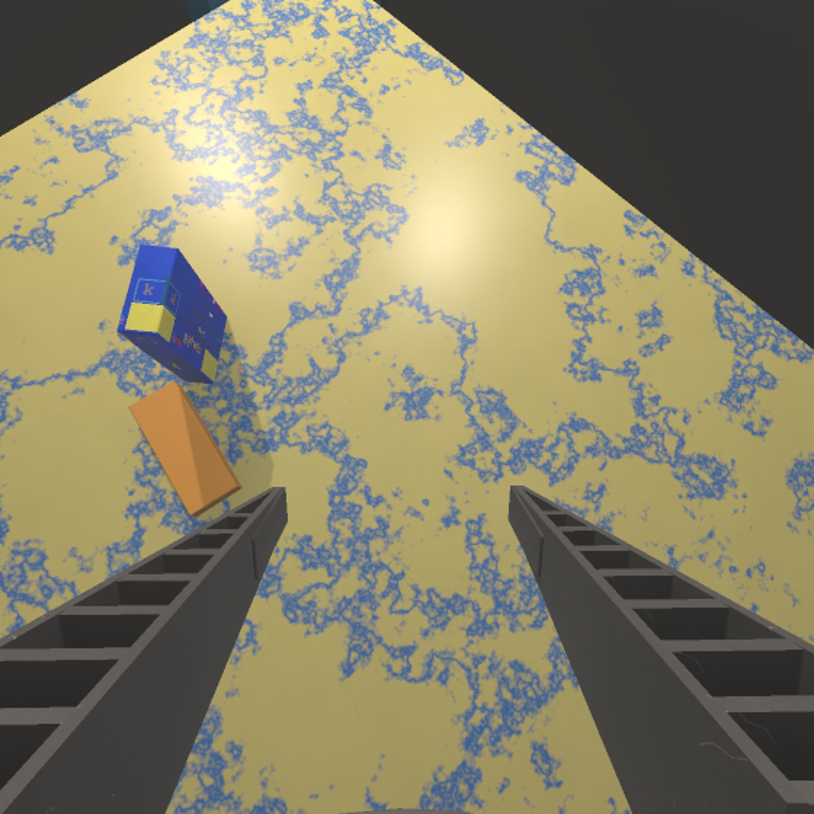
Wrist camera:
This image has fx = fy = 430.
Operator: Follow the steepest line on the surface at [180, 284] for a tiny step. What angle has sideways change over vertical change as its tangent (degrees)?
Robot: 0
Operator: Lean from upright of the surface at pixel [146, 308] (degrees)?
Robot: 90
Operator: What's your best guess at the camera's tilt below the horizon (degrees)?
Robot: 75
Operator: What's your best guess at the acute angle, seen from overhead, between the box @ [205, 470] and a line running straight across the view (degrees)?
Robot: 55
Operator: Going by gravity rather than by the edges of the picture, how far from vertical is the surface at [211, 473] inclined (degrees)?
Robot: 90
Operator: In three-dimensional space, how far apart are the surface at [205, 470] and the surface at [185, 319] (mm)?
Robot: 130
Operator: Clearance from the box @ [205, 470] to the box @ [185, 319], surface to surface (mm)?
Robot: 5
